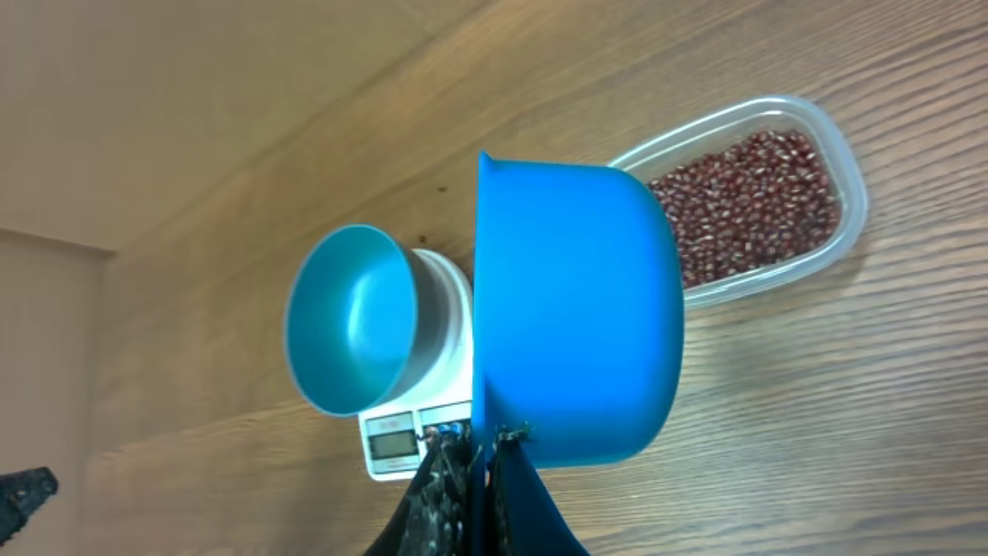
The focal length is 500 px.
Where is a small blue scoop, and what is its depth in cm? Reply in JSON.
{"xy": [578, 286], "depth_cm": 9.6}
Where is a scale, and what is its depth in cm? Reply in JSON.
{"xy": [434, 403], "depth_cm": 46.8}
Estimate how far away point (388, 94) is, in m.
0.61
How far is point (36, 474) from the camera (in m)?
0.30
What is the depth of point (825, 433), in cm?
32.1
